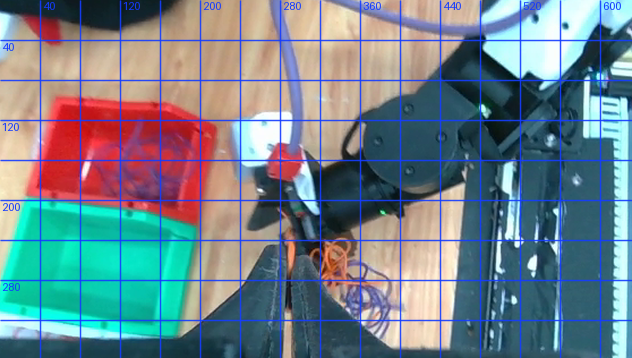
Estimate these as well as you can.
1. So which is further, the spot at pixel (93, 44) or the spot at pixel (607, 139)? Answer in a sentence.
Of the spot at pixel (93, 44) and the spot at pixel (607, 139), the camera is farther from the spot at pixel (93, 44).
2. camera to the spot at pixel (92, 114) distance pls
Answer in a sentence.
The spot at pixel (92, 114) sits 0.555 m from the camera.
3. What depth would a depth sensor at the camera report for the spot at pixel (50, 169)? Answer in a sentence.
The distance between the lens and the spot at pixel (50, 169) is 0.531 m.
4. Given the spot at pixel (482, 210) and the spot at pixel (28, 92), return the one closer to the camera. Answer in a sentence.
Comparing how far the spot at pixel (482, 210) and the spot at pixel (28, 92) are from the camera, the nearer is the spot at pixel (482, 210).
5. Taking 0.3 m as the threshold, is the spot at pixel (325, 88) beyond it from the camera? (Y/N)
Y
